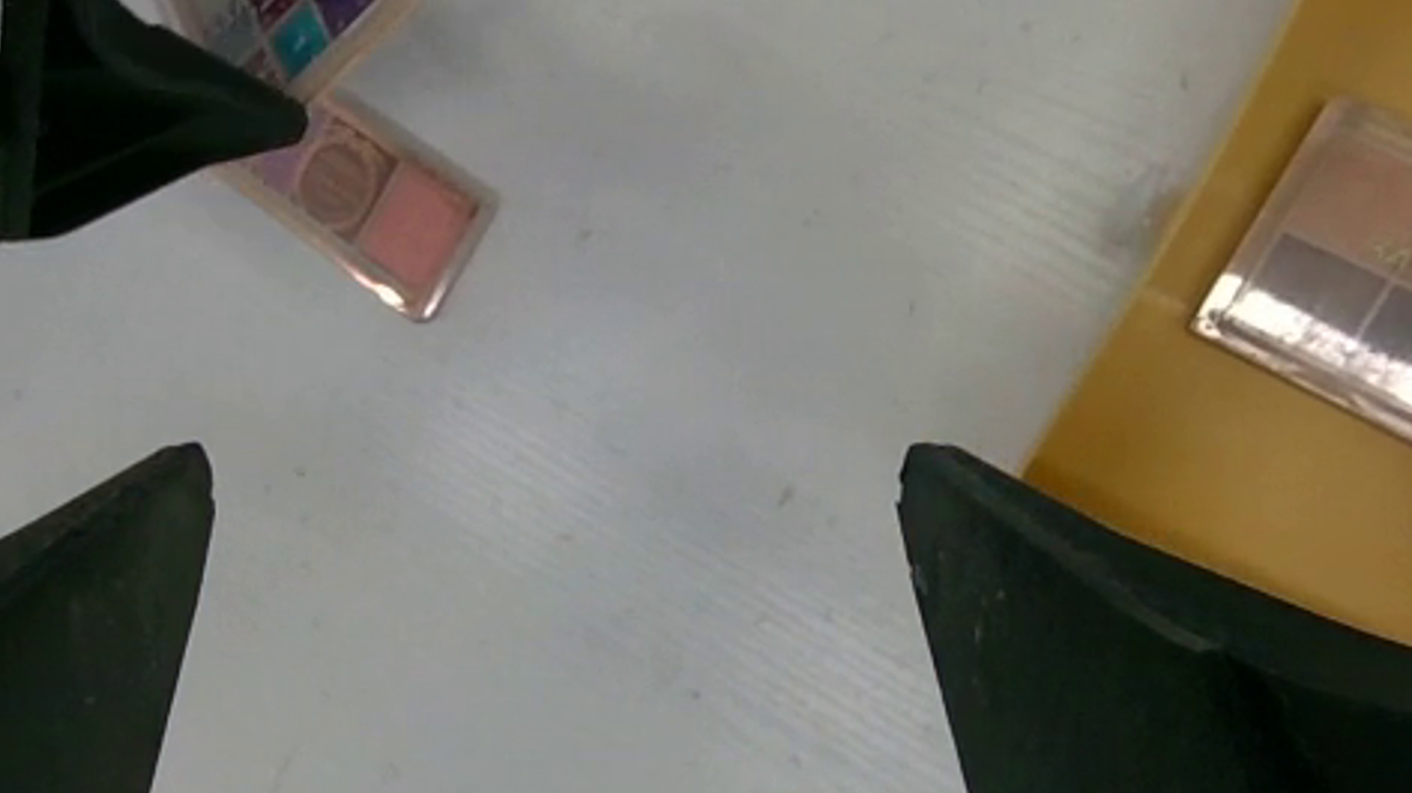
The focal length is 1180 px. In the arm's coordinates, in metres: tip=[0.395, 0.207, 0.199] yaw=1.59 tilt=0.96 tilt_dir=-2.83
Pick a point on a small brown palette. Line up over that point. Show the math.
Small brown palette: at (1365, 288)
Spot straight below the gripper: (827, 409)
Offset right in the image: about 0.136 m
Offset up in the image: about 0.031 m
Image right, in the arm's axes = (cos(yaw), sin(yaw)) = (cos(1.59), sin(1.59)) = (-0.019, 1.000)
Image up, in the arm's axes = (-sin(yaw), cos(yaw)) = (-1.000, -0.019)
Move = offset right * image right + offset up * image up = 0.136 * (-0.019, 1.000) + 0.031 * (-1.000, -0.019) = (-0.034, 0.135) m
Target = tip + move = (0.395, 0.207) + (-0.034, 0.135) = (0.361, 0.342) m
Distance to move = sqrt((-0.034)^2 + 0.135^2) = 0.139 m
Lined up before the move (within 0.02 m)? 0.139 >= 0.02, so no
